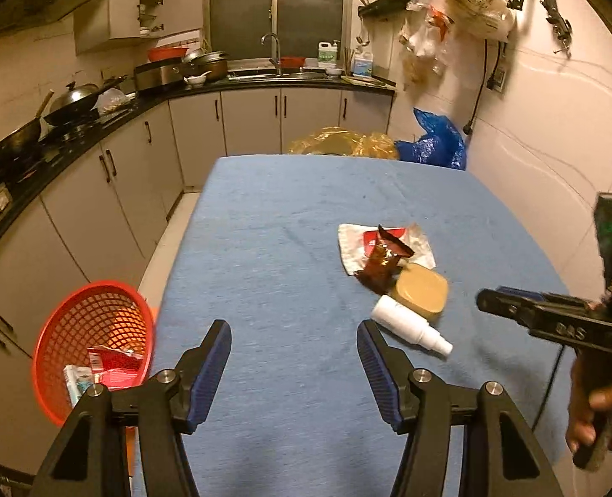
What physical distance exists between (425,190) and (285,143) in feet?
4.23

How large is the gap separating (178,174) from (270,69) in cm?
106.5

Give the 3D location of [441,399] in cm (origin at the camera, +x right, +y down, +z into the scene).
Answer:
(4.2, 4.6, 6.1)

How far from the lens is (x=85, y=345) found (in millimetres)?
268

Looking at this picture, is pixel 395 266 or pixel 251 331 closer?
pixel 251 331

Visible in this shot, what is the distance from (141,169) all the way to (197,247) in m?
1.13

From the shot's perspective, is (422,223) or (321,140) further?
(321,140)

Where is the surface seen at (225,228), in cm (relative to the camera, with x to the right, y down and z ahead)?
(-12.0, -3.0, 37.4)

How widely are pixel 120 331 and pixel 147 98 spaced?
5.084 feet

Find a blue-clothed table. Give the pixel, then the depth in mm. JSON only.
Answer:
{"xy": [288, 239], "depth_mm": 365}

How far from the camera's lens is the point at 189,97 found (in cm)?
130.5

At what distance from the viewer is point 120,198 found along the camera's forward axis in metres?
0.94

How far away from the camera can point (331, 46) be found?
1574 millimetres

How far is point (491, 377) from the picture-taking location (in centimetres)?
21.6

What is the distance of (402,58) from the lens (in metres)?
1.09

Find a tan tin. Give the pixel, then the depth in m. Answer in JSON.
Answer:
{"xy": [420, 293], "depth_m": 0.267}

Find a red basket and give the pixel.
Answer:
(93, 340)

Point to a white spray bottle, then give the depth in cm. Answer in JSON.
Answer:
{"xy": [409, 329], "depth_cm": 24.3}

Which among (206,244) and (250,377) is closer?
(250,377)

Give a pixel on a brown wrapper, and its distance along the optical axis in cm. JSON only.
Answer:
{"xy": [380, 267], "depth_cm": 28.8}

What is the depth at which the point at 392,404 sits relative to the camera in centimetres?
6.7

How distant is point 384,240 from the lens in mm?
292
